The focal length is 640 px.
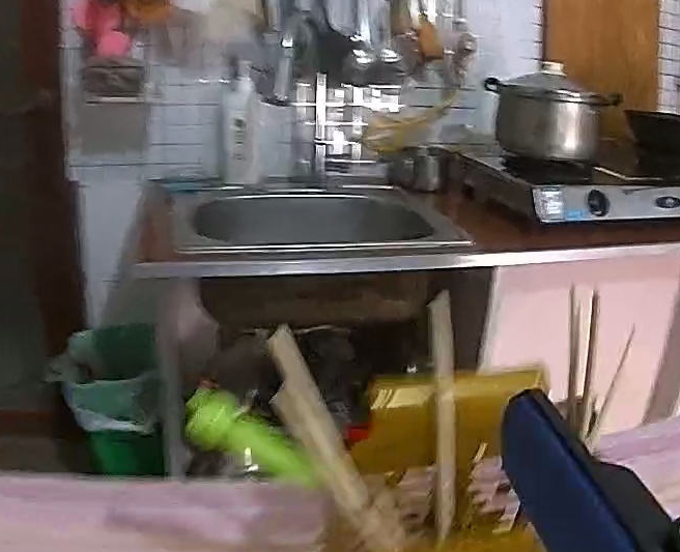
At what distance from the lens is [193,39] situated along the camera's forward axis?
4.460 feet

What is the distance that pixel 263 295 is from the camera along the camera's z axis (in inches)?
43.59

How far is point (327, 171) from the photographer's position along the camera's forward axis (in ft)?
4.882

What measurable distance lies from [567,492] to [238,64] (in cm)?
143.0

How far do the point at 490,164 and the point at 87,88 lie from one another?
0.885 meters

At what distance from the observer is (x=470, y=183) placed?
1.457 meters

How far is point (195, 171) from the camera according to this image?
58.19 inches

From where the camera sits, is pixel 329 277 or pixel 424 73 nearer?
pixel 329 277

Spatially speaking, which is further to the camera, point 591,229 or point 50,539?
point 591,229

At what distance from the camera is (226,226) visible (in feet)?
3.826

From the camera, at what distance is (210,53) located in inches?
54.75

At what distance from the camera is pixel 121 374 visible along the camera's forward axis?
57.57 inches

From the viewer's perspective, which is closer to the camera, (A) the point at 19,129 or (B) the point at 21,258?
(A) the point at 19,129

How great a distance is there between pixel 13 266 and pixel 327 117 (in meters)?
0.869

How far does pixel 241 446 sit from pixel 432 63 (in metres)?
1.386

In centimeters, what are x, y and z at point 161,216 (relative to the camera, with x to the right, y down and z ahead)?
(-33.8, -11.1, 117.9)

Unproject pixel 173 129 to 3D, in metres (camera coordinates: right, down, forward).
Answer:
(-0.385, -0.341, 1.434)
